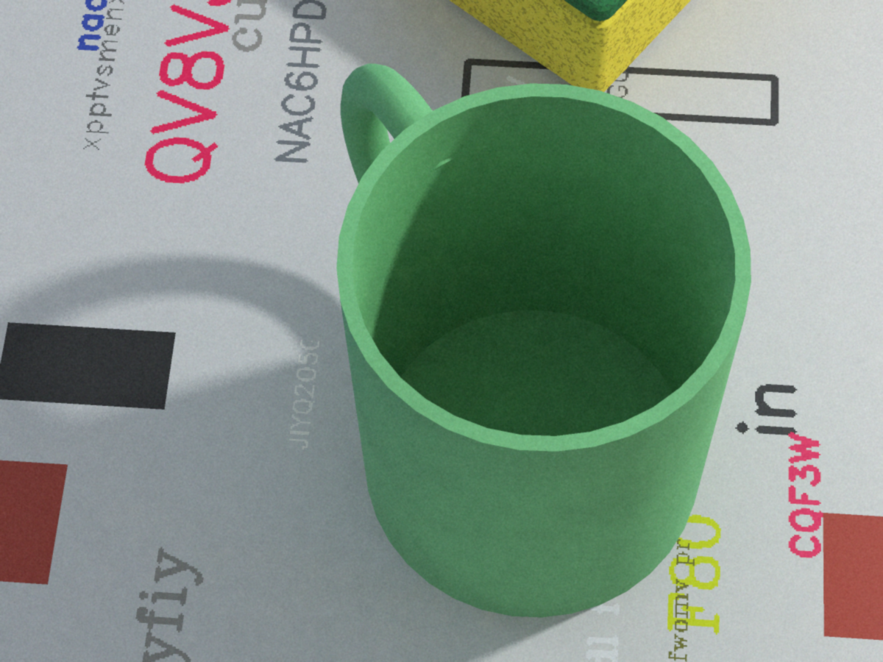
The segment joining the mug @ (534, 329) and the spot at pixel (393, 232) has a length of 0.077 metres.
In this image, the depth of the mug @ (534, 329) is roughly 0.481 metres.
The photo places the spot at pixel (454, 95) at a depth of 0.515 metres.
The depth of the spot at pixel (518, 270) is 0.464 metres.
